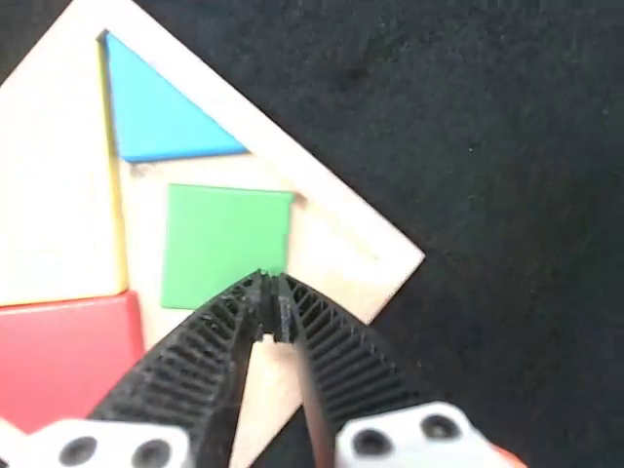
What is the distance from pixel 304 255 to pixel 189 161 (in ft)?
0.143

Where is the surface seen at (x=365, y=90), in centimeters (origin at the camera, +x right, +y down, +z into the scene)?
(1.7, -4.1, 13.1)

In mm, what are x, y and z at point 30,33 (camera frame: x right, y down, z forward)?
(-77, -54, 123)

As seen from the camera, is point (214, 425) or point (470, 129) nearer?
point (214, 425)

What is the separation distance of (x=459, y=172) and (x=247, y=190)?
0.212ft

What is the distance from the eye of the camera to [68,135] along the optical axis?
0.404 feet

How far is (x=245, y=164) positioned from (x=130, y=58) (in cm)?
4.2

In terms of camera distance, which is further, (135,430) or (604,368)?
(604,368)

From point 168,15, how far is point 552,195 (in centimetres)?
12.6

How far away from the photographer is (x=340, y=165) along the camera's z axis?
132mm

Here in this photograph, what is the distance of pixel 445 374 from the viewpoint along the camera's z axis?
0.140 m

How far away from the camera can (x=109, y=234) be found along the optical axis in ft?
0.412

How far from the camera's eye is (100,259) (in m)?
0.126

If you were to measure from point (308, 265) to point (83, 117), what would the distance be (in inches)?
2.99

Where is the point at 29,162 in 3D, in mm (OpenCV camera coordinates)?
(-76, -18, 123)

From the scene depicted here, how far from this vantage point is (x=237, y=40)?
0.419ft

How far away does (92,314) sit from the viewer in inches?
4.93

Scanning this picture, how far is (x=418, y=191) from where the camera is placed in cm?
13.5

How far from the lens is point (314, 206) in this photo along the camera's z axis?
131 mm

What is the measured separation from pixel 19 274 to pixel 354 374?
9.7 centimetres
